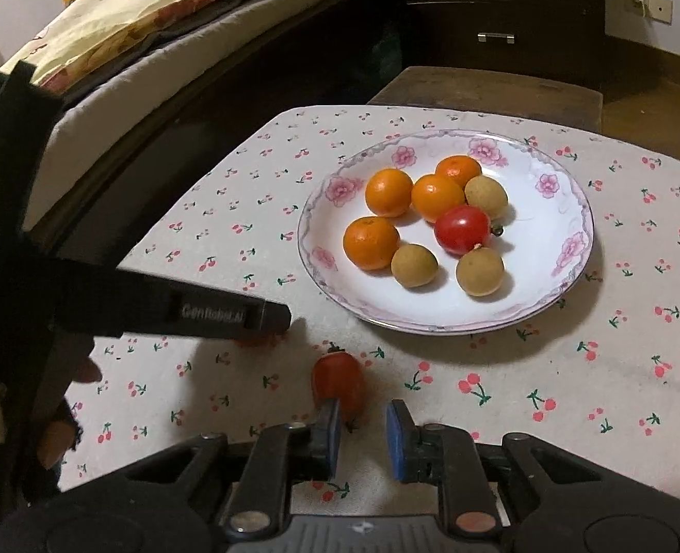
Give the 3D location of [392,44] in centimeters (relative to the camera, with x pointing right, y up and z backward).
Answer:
(12.8, 62.6, -88.8)

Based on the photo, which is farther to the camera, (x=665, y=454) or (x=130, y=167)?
(x=130, y=167)

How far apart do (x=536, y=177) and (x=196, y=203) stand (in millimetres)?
314

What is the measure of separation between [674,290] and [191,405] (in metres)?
0.327

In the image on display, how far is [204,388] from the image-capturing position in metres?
0.232

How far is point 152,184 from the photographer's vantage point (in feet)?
1.332

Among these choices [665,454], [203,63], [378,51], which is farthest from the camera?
[378,51]

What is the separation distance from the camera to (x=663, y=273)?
190 millimetres

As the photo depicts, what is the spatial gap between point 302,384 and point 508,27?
985 millimetres

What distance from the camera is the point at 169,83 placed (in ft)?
1.312

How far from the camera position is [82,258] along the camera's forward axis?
0.336 metres

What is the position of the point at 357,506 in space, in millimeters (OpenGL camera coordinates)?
(7, -112, -165)

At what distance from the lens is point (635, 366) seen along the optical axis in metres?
0.162

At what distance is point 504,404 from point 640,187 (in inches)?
8.88

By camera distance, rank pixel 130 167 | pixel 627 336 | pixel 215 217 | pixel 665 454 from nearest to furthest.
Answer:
pixel 665 454, pixel 627 336, pixel 215 217, pixel 130 167

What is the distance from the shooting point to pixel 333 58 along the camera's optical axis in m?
0.709

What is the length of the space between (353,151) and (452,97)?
0.161m

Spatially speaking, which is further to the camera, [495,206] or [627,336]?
[495,206]

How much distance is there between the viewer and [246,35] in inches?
19.24

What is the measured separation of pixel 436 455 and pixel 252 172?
352 mm

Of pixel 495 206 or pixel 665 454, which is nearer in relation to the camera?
pixel 665 454

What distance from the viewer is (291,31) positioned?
0.581 meters

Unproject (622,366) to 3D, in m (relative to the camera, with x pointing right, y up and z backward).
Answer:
(0.155, -0.046, -0.165)
